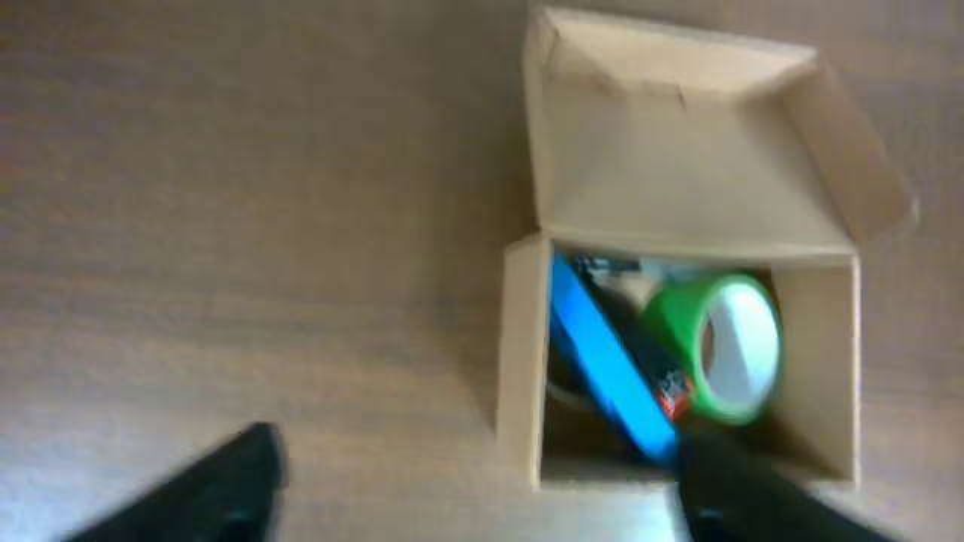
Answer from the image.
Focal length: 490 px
1. From fingertips to the green tape roll, what's the distance? Roughly is fine. Answer in a sentence.
The gap from the gripper tips to the green tape roll is around 12 inches.
